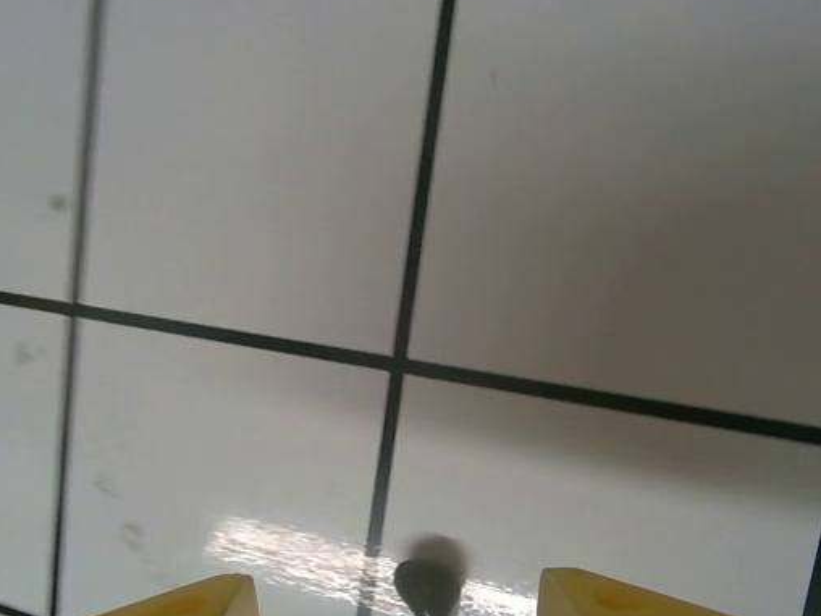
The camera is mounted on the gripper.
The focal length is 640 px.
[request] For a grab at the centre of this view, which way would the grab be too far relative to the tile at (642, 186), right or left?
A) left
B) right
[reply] A
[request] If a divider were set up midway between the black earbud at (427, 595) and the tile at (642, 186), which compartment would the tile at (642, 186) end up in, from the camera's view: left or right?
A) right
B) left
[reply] A
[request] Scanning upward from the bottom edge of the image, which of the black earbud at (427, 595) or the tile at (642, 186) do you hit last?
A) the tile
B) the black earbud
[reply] A
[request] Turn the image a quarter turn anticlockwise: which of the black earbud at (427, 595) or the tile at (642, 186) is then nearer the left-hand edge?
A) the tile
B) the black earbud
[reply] A
